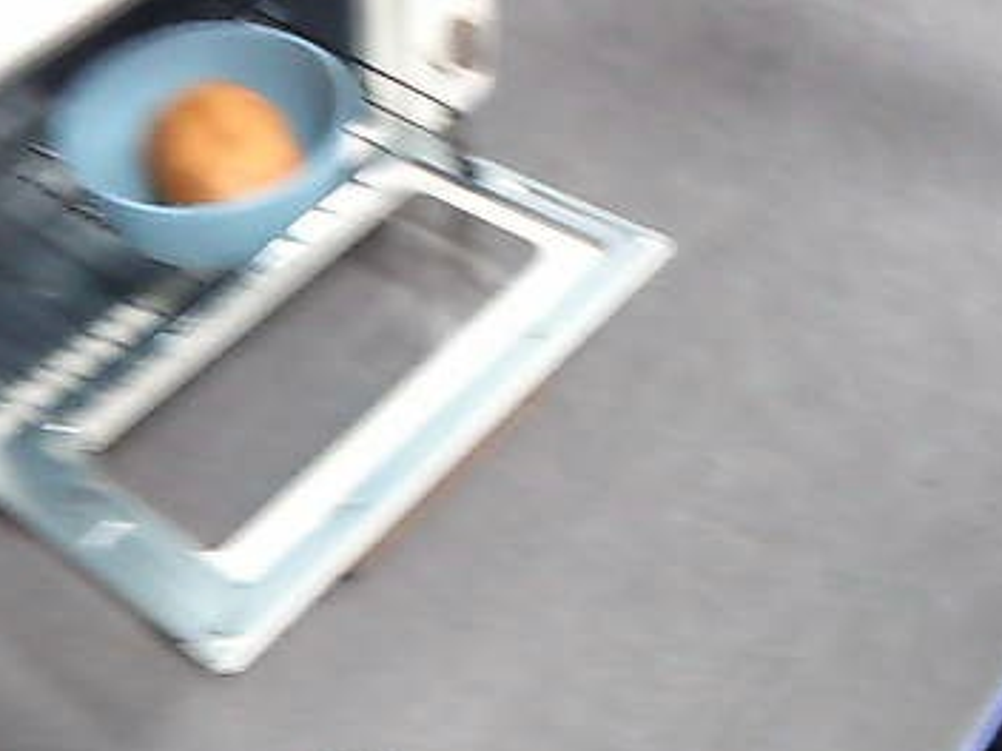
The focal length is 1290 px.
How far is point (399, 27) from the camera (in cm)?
61.5
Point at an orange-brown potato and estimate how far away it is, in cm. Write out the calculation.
Location: (217, 146)
Edges: (148, 164), (283, 119)
Size in pixels = sqrt((283 - 148)^2 + (164 - 119)^2) = 142 px
Real size ≈ 6.4 cm
Distance = focal length * real size / size in pixels = 1290 * 6.4 / 142 = 58.1 cm
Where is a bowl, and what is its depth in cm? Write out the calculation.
Location: (103, 109)
Edges: (136, 38), (292, 219)
Size in pixels = sqrt((292 - 136)^2 + (219 - 38)^2) = 239 px
Real size ≈ 10.8 cm
Distance = focal length * real size / size in pixels = 1290 * 10.8 / 239 = 58.3 cm
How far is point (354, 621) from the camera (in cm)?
53.6
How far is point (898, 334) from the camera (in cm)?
60.3
